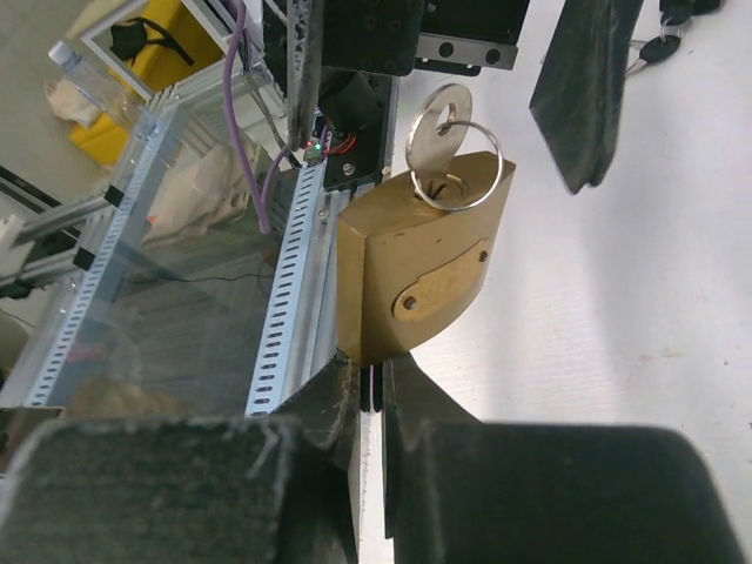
1. How far apart are the jaw tips and the key located at 656,49?
a. 0.395 m
b. 0.706 m
a.
2. Work out how far the gripper fingertips are from the brass padlock.
a. 0.061 m
b. 0.103 m
a.
